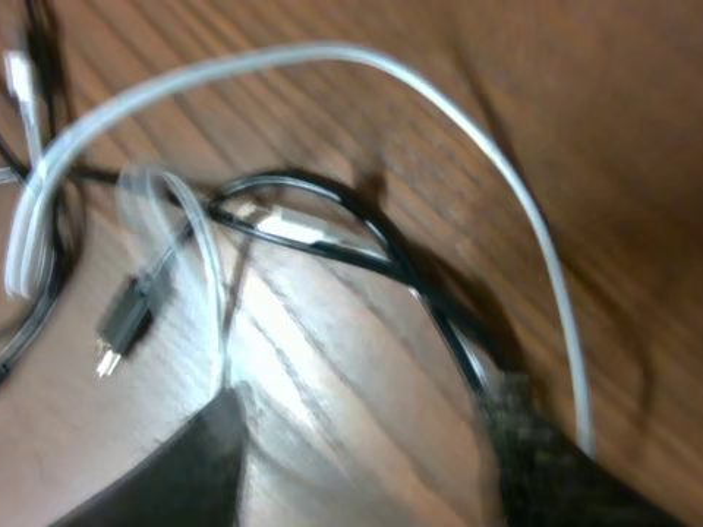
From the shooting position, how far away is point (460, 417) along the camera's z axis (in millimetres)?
149

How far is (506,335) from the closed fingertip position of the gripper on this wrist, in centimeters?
6.5

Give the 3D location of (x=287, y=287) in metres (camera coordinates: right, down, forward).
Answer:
(-0.021, 0.008, 0.161)

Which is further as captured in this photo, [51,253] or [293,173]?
[51,253]

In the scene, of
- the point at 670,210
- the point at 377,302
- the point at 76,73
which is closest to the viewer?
the point at 670,210

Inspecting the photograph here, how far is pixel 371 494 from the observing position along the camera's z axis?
16.4 centimetres

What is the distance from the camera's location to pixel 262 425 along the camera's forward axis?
0.174m

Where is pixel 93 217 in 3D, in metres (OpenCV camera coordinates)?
(-0.100, -0.018, 0.184)

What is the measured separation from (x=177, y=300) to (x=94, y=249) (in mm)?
42

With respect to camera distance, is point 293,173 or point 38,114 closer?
point 293,173

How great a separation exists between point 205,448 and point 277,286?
91mm

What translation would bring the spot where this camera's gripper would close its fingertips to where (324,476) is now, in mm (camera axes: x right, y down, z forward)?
(-11, 42, 74)

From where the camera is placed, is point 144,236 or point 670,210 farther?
point 144,236

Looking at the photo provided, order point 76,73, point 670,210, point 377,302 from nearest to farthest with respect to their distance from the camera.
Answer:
point 670,210 → point 377,302 → point 76,73

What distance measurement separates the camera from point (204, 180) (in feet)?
0.542

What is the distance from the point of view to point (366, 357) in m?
0.156

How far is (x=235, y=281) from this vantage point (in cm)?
16.8

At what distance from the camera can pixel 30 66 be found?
7.04 inches

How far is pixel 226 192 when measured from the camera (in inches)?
6.42

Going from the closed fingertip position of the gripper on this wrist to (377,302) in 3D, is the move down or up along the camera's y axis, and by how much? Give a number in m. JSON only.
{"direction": "up", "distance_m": 0.022}

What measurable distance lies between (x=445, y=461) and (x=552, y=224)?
0.270 feet

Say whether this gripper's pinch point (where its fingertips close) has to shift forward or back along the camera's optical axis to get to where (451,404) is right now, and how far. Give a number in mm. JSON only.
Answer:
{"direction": "forward", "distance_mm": 55}

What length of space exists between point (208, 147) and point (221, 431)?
10.9 cm

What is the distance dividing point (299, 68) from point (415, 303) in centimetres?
8.2

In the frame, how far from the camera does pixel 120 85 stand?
0.557 ft

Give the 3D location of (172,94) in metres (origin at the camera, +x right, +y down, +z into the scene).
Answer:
(-0.062, -0.058, 0.164)
